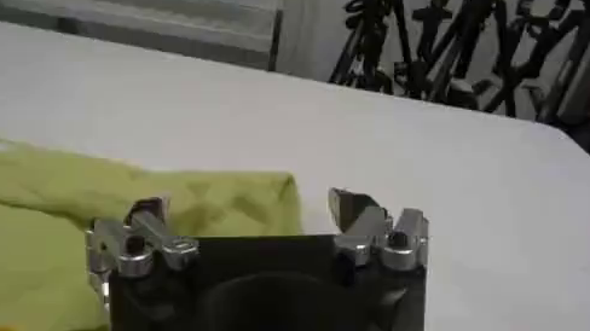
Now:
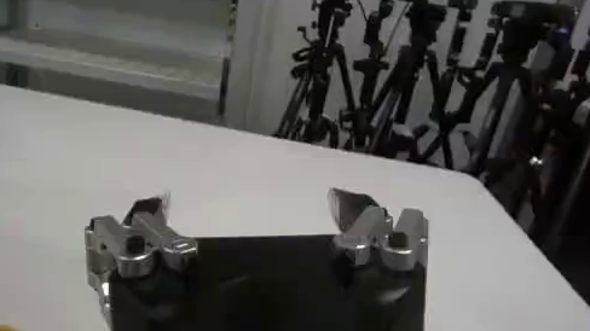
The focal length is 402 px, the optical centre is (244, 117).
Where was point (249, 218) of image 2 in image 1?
[319, 162]
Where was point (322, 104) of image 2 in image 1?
[377, 56]
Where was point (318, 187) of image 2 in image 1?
[387, 136]
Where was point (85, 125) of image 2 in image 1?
[146, 72]
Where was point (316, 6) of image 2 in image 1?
out of view
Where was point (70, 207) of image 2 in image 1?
[142, 147]
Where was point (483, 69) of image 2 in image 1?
[557, 19]
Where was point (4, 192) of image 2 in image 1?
[78, 133]
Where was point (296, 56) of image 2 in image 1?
[349, 7]
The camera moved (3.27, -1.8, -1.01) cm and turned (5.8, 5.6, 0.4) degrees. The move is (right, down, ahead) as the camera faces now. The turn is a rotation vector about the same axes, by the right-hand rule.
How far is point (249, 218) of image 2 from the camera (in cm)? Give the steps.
Same point in image 1: (319, 162)
Lens distortion: small
Corrected for the turn = (319, 162) rotated by (-5.8, -5.6, -0.4) degrees = (280, 203)
Parallax in x = 280 - 249 = 31 px
Pixels from centre = 280 - 244 = 36 px
Depth = (focal length · move right - pixels from centre · move ahead) / parallax = (402 · 3.27 - 36 · (-1.01)) / 31 = (1314.54 - (-36.36)) / 31 = 1350.9 / 31 = 43.6 cm
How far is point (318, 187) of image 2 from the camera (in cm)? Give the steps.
Same point in image 1: (387, 136)
Lens distortion: small
Corrected for the turn = (387, 136) rotated by (-5.8, -5.6, -0.4) degrees = (345, 175)
Parallax in x = 345 - 318 = 27 px
Pixels from centre = 345 - 244 = 101 px
Depth = (focal length · move right - pixels from centre · move ahead) / parallax = (402 · 3.27 - 101 · (-1.01)) / 27 = (1314.54 - (-102.01)) / 27 = 1416.55 / 27 = 52.5 cm
